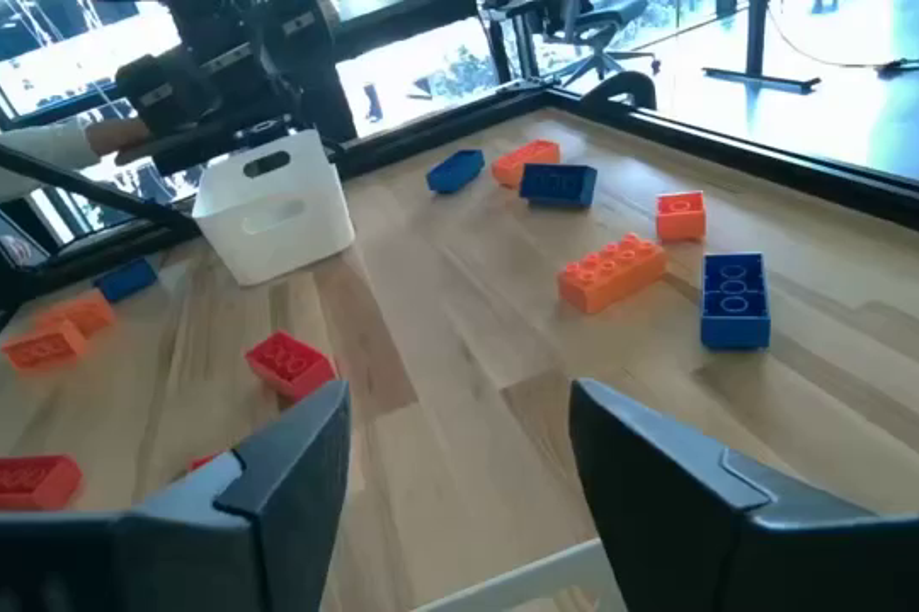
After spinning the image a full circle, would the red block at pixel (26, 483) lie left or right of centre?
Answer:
left
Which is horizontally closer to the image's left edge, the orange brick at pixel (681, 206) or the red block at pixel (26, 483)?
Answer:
the red block
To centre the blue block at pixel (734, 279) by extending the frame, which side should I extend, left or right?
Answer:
right
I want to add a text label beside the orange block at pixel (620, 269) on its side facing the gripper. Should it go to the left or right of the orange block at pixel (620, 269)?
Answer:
left
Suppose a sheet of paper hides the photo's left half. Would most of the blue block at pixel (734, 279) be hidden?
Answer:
no
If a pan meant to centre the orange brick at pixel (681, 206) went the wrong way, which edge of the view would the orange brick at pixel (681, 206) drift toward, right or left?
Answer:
right
